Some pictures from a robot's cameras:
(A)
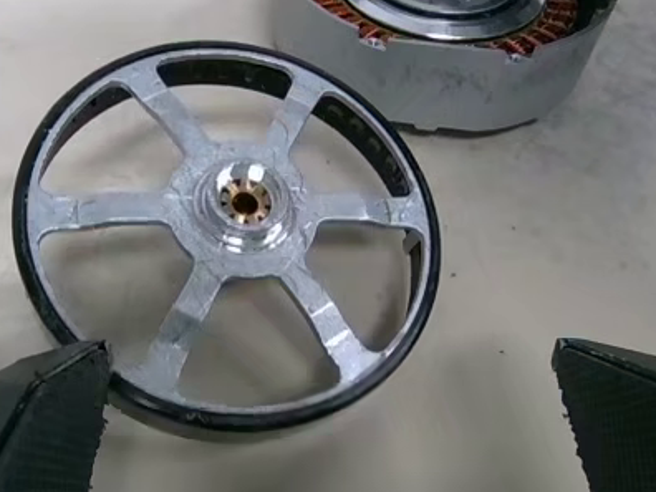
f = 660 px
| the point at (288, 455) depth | 11.9 cm |
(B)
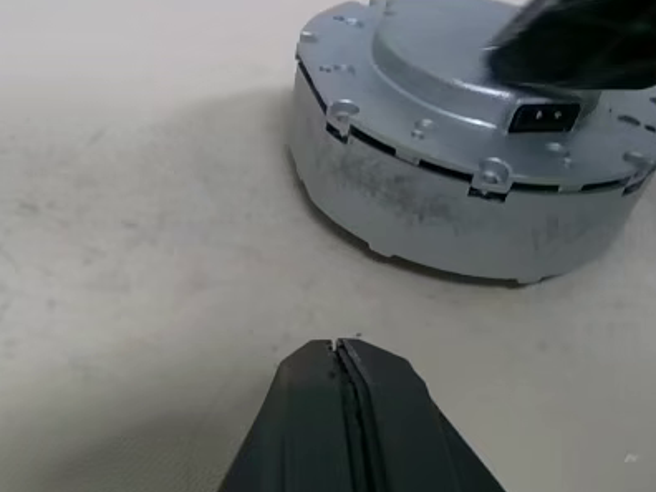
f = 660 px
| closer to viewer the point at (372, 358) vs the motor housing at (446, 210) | the point at (372, 358) |
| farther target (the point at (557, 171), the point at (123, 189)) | the point at (123, 189) |
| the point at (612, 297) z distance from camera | 16.2 cm |
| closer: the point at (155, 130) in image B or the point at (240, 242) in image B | the point at (240, 242) in image B |
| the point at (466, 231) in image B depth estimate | 14.6 cm |
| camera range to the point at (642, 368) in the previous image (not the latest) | 8.3 cm |
